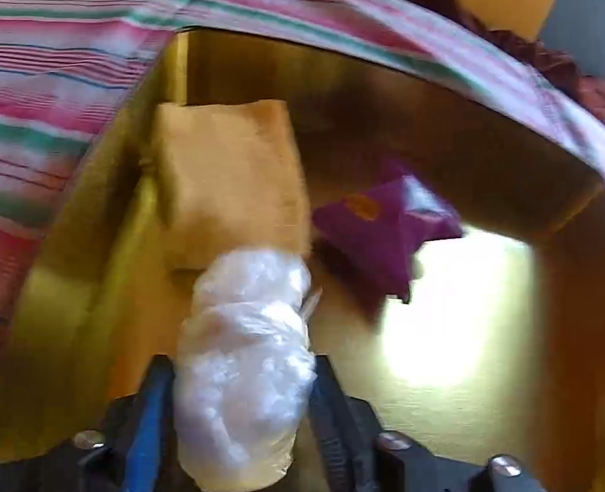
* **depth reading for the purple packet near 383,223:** 15.7 cm
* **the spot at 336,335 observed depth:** 15.6 cm
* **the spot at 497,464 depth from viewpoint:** 6.8 cm
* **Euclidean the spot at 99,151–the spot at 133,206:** 4.5 cm
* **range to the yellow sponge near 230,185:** 14.4 cm
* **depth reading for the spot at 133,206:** 15.8 cm
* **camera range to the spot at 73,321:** 12.0 cm
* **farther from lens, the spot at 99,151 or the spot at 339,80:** the spot at 339,80
